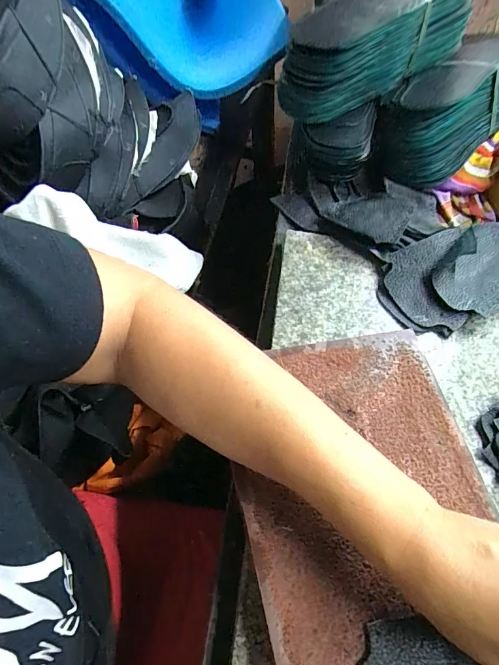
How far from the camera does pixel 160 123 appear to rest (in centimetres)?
72.8

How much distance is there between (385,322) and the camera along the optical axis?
0.367 meters

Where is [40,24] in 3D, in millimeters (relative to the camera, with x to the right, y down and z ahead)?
(-264, -381, 511)

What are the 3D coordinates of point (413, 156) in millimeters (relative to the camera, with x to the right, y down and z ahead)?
(183, -192, 453)

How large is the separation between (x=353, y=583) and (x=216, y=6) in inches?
64.35

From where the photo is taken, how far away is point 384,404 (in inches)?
11.77

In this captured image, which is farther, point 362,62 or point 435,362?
point 362,62

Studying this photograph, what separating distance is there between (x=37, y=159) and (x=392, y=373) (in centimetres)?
54.8

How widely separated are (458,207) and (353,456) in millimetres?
398

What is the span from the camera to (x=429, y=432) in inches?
11.47

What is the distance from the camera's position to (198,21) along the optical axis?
1.329 metres

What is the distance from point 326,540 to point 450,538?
0.084 metres

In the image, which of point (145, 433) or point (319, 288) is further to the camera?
point (145, 433)

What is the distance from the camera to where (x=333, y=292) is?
0.380m

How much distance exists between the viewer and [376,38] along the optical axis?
0.409 metres

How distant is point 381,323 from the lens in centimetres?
36.6

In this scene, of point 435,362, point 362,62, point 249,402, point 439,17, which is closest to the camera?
point 249,402

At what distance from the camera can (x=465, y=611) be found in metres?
0.167

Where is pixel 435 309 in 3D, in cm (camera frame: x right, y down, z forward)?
(17.7, -1.9, 37.0)

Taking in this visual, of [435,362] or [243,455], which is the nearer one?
[243,455]

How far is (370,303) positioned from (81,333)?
0.911 ft

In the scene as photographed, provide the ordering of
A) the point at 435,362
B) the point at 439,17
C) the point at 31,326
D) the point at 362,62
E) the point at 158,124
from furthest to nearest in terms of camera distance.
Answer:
the point at 158,124
the point at 439,17
the point at 362,62
the point at 435,362
the point at 31,326

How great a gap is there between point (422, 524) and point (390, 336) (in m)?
0.175
